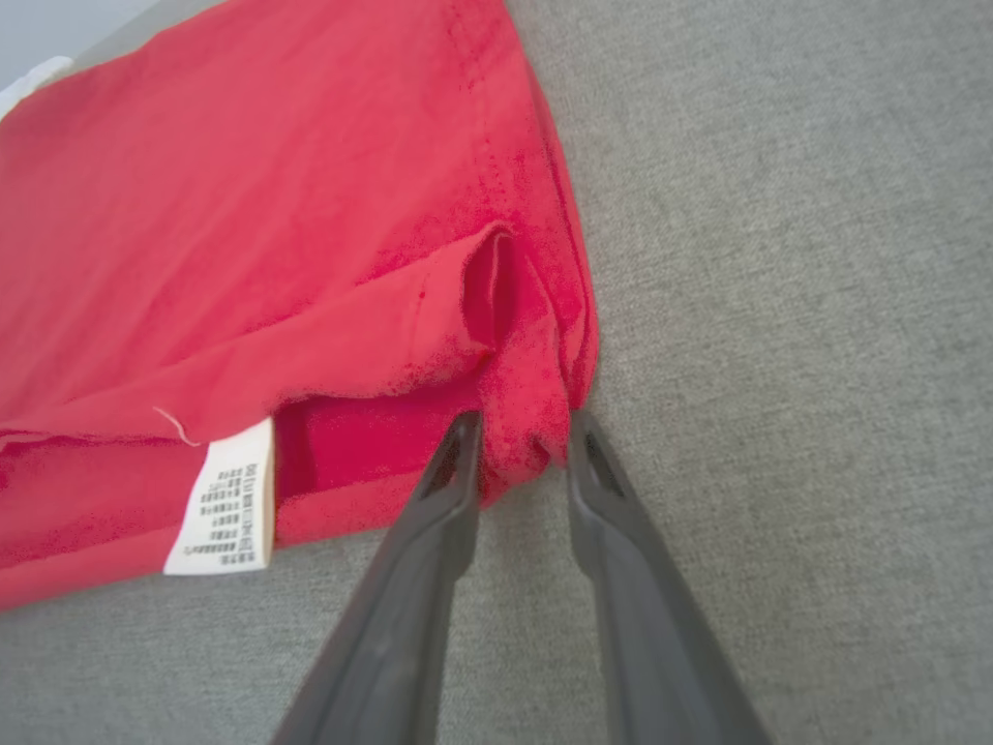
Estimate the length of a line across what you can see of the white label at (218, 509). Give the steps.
Real size ~ 3.2 cm
Opposite edges: (218, 441), (218, 574)
Apparent size = 574 - 441 = 133 px
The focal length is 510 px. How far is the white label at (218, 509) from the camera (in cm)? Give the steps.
Depth = focal length * real size / apparent size = 510 * 3.2 / 133 = 12.3 cm
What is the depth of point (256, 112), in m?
0.169
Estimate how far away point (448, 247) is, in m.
0.112
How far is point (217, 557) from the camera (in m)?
0.112
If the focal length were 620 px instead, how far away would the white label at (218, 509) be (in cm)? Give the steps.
Depth = focal length * real size / apparent size = 620 * 3.2 / 133 = 14.9 cm
